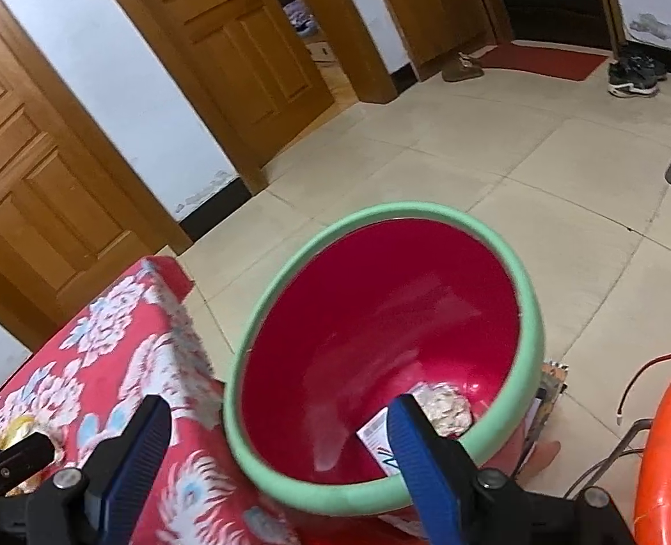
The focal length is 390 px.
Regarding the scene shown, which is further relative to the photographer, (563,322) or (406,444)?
(563,322)

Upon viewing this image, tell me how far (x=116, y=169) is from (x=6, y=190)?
60.0 cm

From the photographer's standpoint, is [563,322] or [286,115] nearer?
[563,322]

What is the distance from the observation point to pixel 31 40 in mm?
982

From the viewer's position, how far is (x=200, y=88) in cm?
146.7

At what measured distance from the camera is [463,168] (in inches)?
50.74

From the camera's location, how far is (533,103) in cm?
141.3

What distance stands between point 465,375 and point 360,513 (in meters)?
0.298

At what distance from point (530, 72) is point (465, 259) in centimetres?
189.3

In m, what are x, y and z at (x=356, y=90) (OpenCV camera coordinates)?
(0.151, -1.059, 2.123)

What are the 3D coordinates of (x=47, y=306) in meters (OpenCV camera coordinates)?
(-1.465, 0.155, 1.613)

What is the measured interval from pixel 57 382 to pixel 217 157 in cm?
144.2

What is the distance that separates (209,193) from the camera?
168.7 centimetres

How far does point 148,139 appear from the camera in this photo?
143.8 cm

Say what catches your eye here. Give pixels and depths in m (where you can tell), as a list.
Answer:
- white paper box (378, 441)
- red basin (372, 342): 0.435 m
- crumpled foil ball (446, 406): 0.406 m

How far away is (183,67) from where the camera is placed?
54.62 inches

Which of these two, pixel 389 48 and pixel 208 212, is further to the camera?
pixel 389 48

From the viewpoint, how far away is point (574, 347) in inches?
27.53
